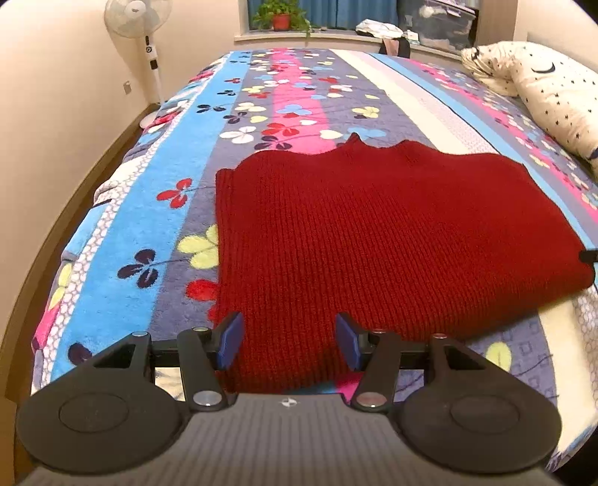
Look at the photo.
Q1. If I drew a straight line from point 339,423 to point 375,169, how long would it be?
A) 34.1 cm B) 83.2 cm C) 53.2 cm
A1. A) 34.1 cm

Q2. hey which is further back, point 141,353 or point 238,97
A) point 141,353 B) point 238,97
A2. B) point 238,97

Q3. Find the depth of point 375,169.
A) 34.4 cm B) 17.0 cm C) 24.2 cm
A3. A) 34.4 cm

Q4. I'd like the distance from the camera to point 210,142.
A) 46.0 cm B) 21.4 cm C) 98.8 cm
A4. A) 46.0 cm

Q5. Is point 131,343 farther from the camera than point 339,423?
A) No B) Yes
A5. B) Yes

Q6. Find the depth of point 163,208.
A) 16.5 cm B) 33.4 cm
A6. B) 33.4 cm

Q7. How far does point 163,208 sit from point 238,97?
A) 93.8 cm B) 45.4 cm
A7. B) 45.4 cm

